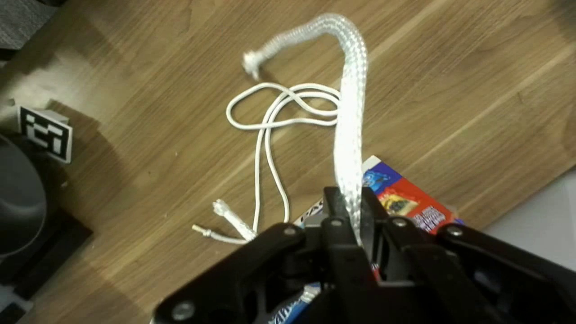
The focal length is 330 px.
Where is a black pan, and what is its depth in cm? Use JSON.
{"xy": [24, 199], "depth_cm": 45.4}
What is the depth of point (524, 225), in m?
0.497
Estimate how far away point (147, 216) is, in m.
0.478
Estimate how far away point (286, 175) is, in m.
0.469
